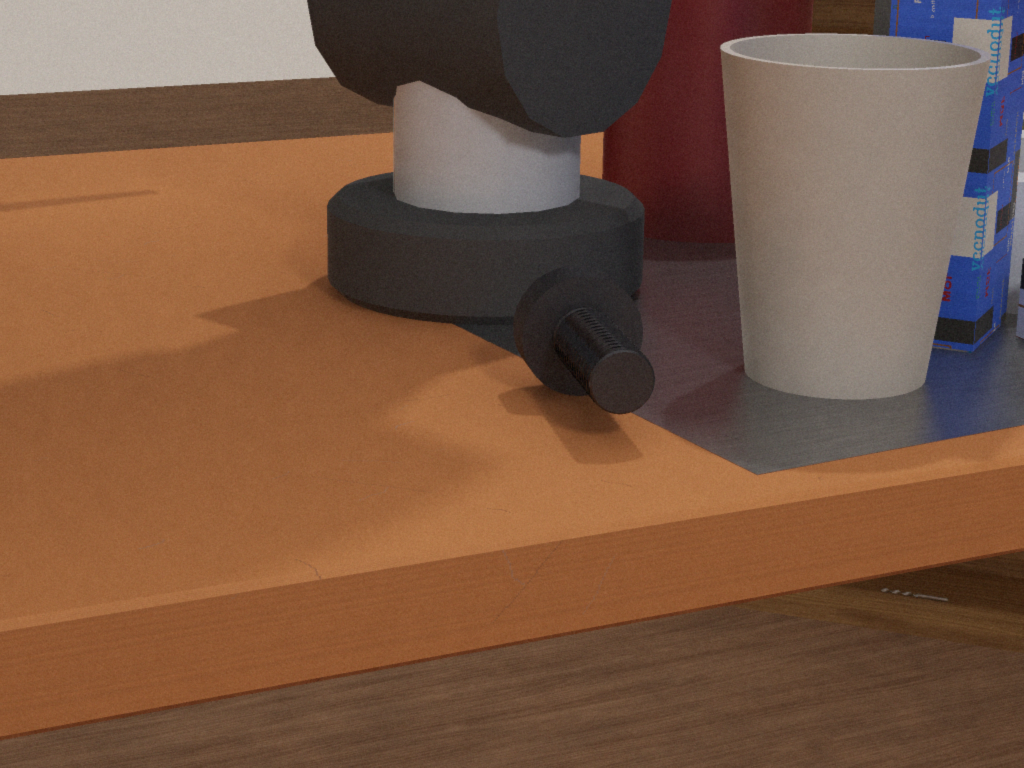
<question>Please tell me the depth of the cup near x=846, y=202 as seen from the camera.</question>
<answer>617 mm</answer>
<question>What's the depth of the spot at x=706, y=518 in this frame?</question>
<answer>547 mm</answer>
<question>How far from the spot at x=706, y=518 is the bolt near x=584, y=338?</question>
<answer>83 mm</answer>
